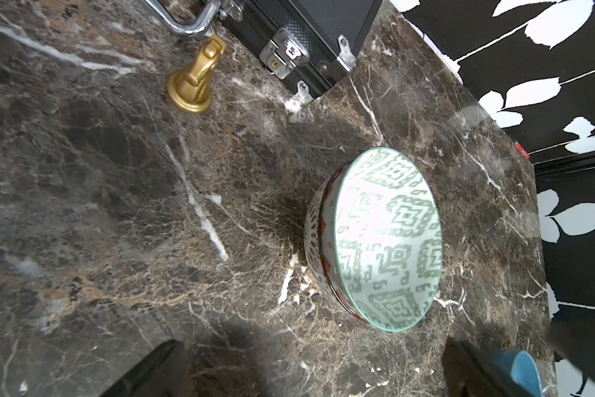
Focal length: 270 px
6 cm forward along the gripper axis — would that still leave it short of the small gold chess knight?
yes
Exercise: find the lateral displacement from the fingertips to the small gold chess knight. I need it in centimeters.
left by 7.9 cm
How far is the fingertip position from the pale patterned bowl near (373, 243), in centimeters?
about 15.1 cm
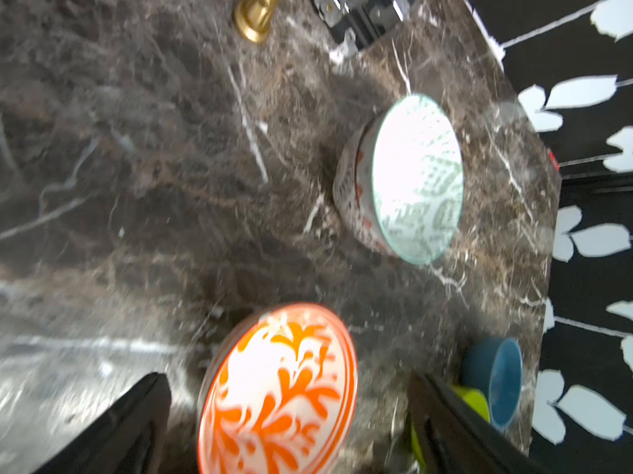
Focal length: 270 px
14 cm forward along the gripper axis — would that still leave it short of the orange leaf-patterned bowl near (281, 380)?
no
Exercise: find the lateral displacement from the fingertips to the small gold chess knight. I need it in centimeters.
left by 2.5 cm
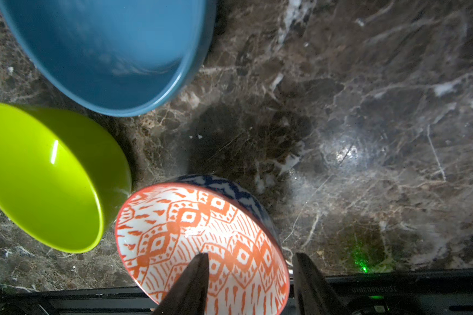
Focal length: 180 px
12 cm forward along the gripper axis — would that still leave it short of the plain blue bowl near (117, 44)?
no
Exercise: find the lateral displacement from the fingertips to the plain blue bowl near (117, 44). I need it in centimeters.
left by 9.2 cm
